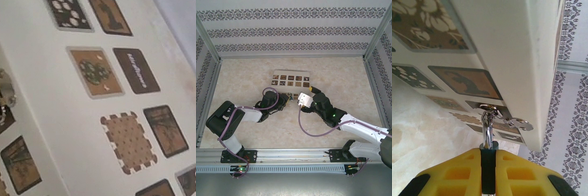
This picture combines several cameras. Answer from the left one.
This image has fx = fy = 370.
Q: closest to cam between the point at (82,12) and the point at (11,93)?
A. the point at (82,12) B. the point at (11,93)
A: B. the point at (11,93)
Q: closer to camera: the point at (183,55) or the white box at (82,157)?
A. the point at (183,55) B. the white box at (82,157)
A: B. the white box at (82,157)
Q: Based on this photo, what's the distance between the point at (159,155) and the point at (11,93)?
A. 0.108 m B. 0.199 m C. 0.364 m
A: A. 0.108 m
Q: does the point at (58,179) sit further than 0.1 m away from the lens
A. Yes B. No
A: A. Yes
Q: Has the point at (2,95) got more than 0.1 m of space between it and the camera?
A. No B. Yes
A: B. Yes
